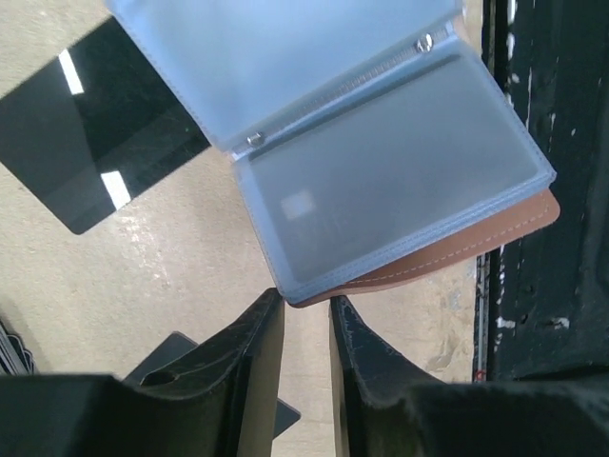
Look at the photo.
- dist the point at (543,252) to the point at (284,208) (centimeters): 13.1
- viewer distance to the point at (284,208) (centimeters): 13.9
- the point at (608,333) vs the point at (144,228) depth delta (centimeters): 3.3
